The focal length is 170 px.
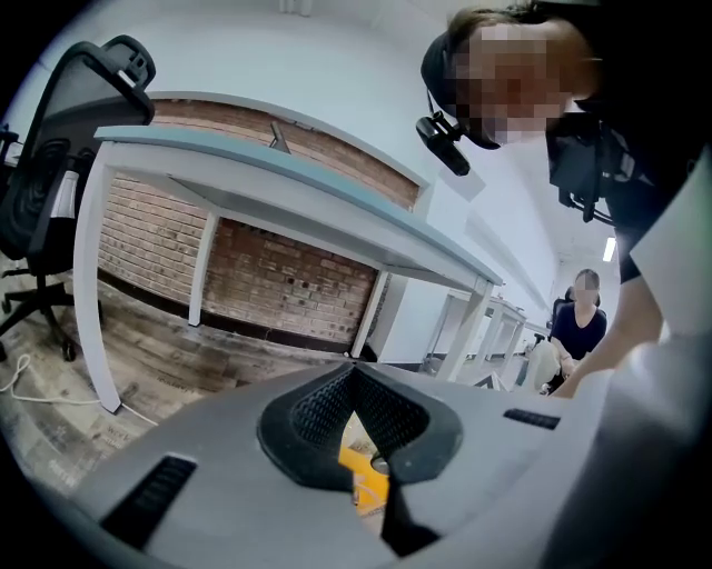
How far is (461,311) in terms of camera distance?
154.9cm

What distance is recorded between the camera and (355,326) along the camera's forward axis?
118.2 cm

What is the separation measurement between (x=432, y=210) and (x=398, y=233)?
938mm

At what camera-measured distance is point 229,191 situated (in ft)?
0.715

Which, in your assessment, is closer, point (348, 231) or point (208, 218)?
point (348, 231)

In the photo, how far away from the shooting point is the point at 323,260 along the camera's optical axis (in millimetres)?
1030

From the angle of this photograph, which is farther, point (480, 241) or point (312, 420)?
point (480, 241)

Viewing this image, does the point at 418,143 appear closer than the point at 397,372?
No

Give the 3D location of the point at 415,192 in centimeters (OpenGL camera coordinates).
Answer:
(48.1, 68.4, -117.8)

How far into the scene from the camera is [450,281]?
535mm

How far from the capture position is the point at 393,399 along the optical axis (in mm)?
70

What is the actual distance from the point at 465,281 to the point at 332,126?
1.085 metres

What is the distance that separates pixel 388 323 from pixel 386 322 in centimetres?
2.4

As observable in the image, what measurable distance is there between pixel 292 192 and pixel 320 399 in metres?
0.268

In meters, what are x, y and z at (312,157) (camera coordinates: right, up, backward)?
(-0.261, 0.774, -0.898)

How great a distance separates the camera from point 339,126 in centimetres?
79.2

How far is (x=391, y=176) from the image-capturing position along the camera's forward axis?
109.1cm
